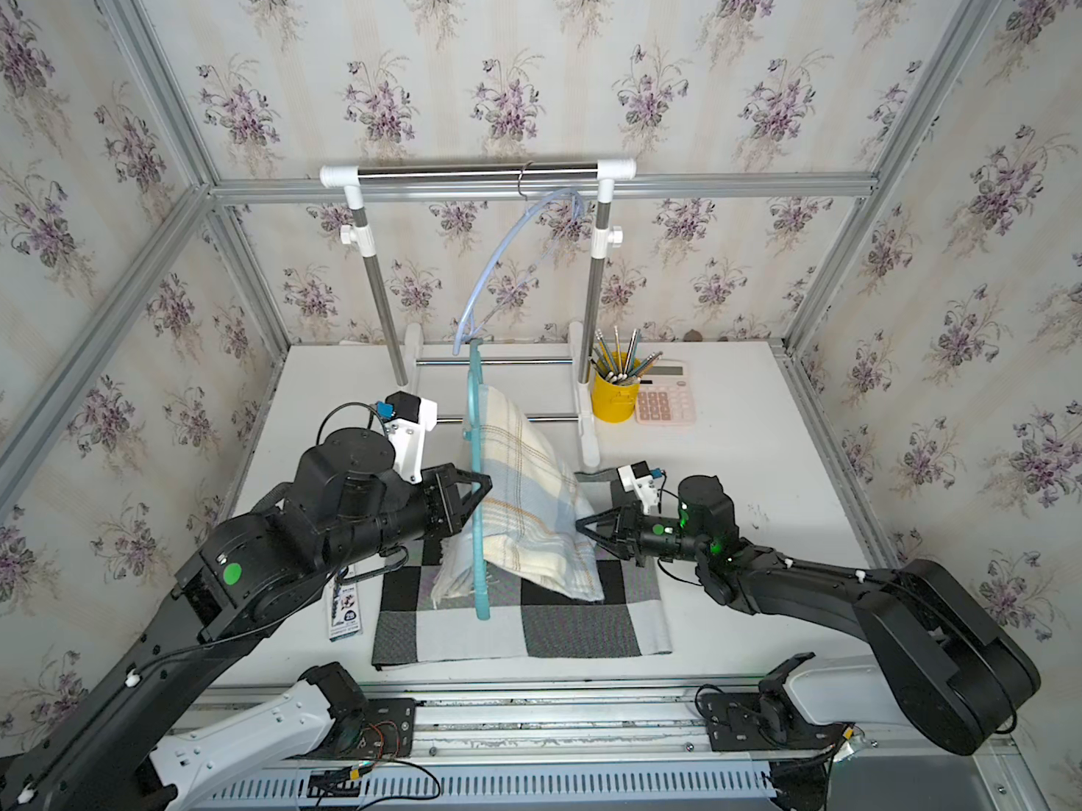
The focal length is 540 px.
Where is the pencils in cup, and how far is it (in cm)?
(616, 365), 106.5 cm
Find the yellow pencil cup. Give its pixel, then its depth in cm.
(610, 402), 103.7 cm
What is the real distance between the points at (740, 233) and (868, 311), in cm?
28.8
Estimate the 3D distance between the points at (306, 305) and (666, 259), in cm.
78.8
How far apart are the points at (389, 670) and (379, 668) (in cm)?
1.5
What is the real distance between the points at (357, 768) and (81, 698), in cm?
36.8
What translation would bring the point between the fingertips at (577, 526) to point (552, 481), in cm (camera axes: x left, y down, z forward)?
3.9, -7.5, -4.1
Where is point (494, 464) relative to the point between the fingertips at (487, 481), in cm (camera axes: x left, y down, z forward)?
-0.4, -0.7, 9.4
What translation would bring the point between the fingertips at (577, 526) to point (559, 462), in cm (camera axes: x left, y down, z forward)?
2.7, -9.7, 0.0
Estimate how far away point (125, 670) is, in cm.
38.1
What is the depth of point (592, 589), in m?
0.72
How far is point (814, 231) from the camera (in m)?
1.06
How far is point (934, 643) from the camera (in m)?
0.44
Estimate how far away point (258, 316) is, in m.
1.16
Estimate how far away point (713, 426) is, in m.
1.09
